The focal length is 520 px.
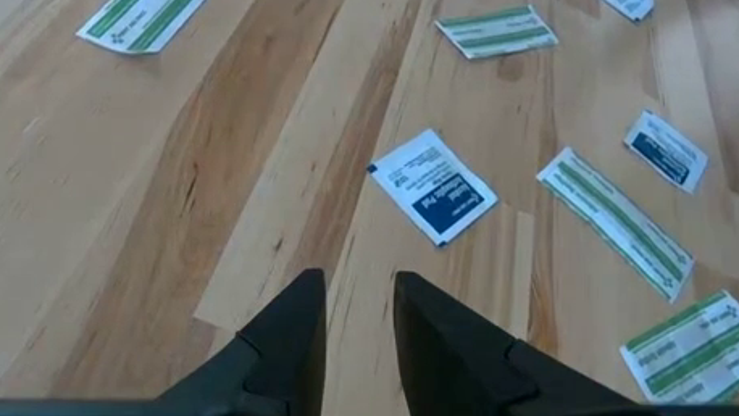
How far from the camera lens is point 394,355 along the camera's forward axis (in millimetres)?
202

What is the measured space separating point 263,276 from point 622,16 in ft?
1.187

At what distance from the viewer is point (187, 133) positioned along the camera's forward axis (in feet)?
0.720

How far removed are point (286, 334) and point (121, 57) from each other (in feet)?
0.667

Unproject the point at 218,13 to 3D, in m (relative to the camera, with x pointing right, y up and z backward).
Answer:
(-0.078, 0.101, -0.264)

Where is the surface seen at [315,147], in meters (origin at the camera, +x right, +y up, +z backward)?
(-0.025, 0.028, -0.241)

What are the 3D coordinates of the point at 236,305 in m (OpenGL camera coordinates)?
(-0.049, -0.036, -0.189)

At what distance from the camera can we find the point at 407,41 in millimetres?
307

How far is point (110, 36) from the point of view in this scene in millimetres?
231

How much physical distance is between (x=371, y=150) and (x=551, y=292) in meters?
0.105

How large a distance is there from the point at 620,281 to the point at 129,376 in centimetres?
22.6

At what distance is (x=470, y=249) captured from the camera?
0.243 metres

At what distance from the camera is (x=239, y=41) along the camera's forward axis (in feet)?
0.851

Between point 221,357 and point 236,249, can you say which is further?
point 236,249

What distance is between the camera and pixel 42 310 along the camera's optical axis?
163mm

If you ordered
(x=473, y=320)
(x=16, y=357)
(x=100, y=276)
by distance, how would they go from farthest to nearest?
(x=100, y=276), (x=16, y=357), (x=473, y=320)

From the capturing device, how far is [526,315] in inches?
9.27

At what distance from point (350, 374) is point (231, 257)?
63mm

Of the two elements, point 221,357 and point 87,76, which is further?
point 87,76

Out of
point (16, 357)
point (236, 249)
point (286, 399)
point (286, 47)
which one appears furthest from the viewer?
point (286, 47)

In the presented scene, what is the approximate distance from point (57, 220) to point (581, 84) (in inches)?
12.26

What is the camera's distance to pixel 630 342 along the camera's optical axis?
0.816ft

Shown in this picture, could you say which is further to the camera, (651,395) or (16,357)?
(651,395)
